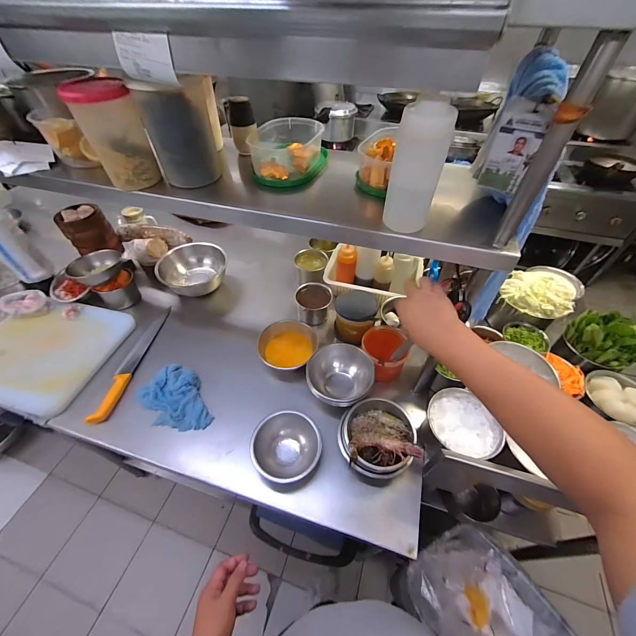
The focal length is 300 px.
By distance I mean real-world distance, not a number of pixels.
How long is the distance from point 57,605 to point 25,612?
101mm

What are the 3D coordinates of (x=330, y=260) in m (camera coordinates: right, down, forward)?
(0.042, -0.202, 1.034)

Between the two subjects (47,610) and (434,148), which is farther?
(47,610)

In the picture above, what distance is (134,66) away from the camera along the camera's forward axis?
1.298 feet

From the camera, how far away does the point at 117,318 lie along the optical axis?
923 mm

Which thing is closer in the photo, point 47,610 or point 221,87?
point 47,610

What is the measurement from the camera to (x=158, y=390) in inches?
30.24

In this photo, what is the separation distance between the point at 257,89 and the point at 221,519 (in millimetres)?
2401

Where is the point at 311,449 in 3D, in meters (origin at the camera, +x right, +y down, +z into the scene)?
(-0.016, 0.307, 0.693)

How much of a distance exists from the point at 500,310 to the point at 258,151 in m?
0.800

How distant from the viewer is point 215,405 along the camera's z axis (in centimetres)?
76.9

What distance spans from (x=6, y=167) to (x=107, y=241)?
0.409 m

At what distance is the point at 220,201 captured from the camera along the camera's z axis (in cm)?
63.4

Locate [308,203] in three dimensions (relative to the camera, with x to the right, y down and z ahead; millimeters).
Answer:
(-20, -246, 636)

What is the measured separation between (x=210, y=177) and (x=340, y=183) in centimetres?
26.7

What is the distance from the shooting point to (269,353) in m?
0.843

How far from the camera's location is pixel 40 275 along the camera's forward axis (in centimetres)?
95.1

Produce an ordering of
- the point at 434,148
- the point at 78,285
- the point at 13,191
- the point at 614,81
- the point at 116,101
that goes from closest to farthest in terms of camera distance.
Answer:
the point at 434,148 → the point at 116,101 → the point at 78,285 → the point at 13,191 → the point at 614,81

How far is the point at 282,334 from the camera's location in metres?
0.841

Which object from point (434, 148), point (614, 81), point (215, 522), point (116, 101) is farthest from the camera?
point (614, 81)

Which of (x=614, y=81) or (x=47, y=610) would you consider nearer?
(x=47, y=610)

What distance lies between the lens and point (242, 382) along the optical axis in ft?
2.731

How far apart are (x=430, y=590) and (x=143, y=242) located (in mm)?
1368
